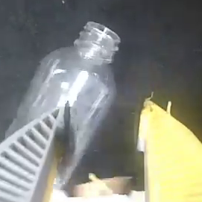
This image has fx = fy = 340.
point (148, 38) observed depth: 19.1 cm
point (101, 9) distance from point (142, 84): 5.2 cm
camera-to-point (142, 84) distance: 20.4 cm
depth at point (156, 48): 19.4 cm
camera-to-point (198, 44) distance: 19.2 cm
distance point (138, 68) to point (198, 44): 3.7 cm
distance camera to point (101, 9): 18.4 cm
